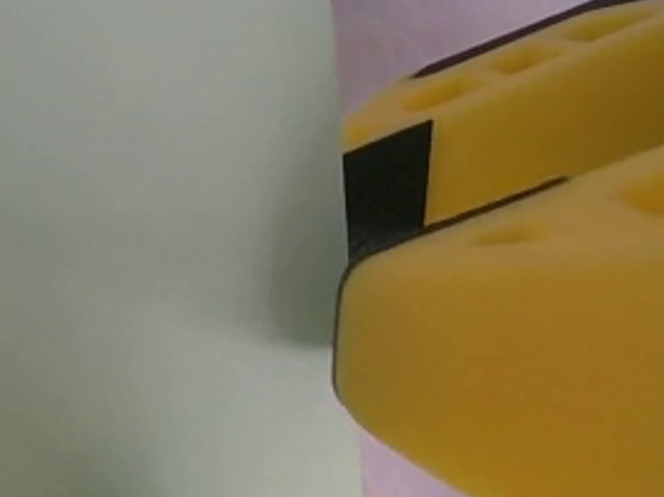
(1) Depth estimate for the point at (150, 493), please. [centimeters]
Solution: Close to 10.4 centimeters.
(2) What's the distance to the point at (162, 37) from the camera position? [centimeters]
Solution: Roughly 9.8 centimeters from the viewpoint.
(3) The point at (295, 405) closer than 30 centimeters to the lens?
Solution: Yes
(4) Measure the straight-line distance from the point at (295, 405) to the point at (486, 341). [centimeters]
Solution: About 3.9 centimeters.
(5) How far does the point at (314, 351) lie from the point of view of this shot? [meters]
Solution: That's 0.116 meters.
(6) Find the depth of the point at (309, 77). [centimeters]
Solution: 11.0 centimeters from the camera.
